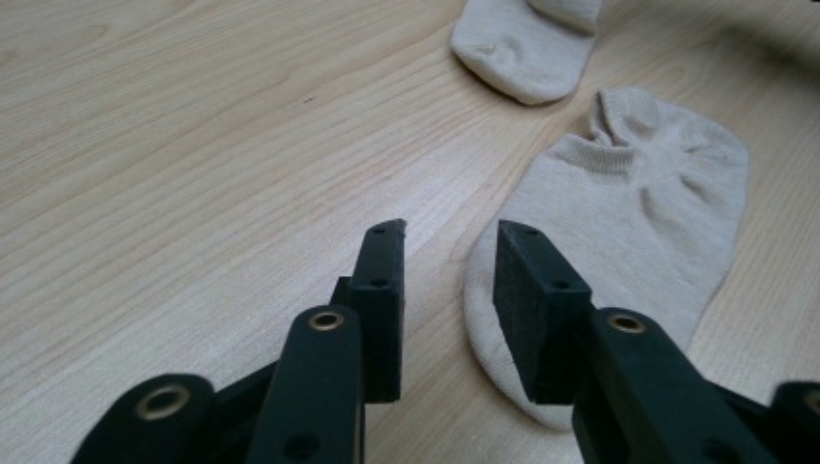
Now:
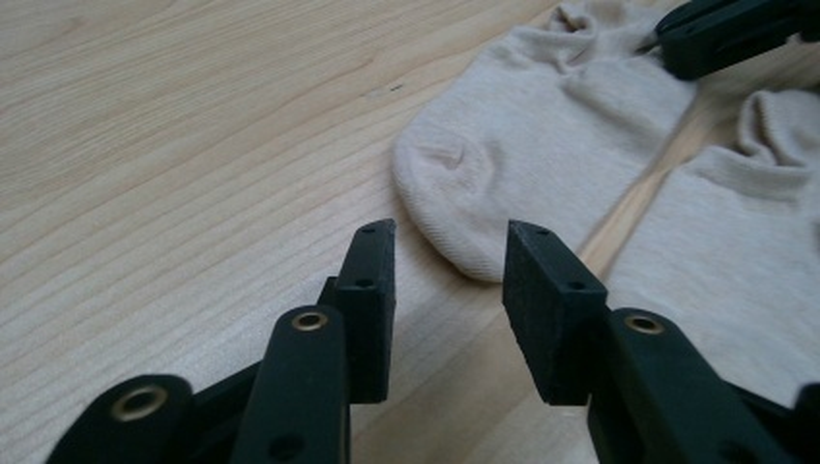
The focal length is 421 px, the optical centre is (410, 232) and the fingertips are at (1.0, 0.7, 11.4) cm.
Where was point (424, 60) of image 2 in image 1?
[333, 76]
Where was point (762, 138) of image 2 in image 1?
[604, 125]
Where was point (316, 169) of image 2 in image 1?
[238, 172]
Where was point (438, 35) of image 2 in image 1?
[346, 53]
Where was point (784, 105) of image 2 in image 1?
[619, 98]
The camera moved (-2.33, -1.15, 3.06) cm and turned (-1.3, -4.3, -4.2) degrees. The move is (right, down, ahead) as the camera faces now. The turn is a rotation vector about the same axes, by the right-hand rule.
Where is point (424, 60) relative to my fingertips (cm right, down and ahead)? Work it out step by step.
Match in image 1: (333, 76)
Lens distortion: small
Without the rotation = (333, 76) rotated by (1.3, 4.3, 4.2) degrees = (377, 63)
Shift in x = 377 - 424 = -47 px
Pixels from centre = 377 - 410 = -33 px
Depth = (focal length * move right - pixels from centre * move ahead) / shift = (421 * (-2.33) - (-33) * 3.06) / (-47) = (-980.93 - (-100.98)) / (-47) = -879.95 / (-47) = 18.7 cm
Right of the camera = (x - centre x) * depth / focal length = (424 - 410) * 18.7 / 421 = 0.6 cm
Down from the camera = (y - centre y) * depth / focal length = (60 - 232) * 18.7 / 421 = -7.6 cm
Offset = (right, down, depth) - fingertips = (0.6, -7.6, 18.7) - (1.0, 0.7, 11.4) = (-0.4, -8.3, 7.3) cm
Would the fingertips close on that exact spot? no
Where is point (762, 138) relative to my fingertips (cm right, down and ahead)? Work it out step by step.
Match in image 1: (604, 125)
Lens distortion: small
Without the rotation = (604, 125) rotated by (1.3, 4.3, 4.2) degrees = (653, 127)
Shift in x = 653 - 762 = -109 px
Pixels from centre = 653 - 410 = 243 px
Depth = (focal length * move right - pixels from centre * move ahead) / shift = (421 * (-2.33) - 243 * 3.06) / (-109) = (-980.93 - 743.58) / (-109) = -1724.51 / (-109) = 15.8 cm
Right of the camera ≈ 13.4 cm
Down from the camera ≈ -3.6 cm
Offset = (right, down, depth) - fingertips = (13.4, -3.6, 15.8) - (1.0, 0.7, 11.4) = (12.4, -4.3, 4.4) cm
Would the fingertips close on that exact spot? no
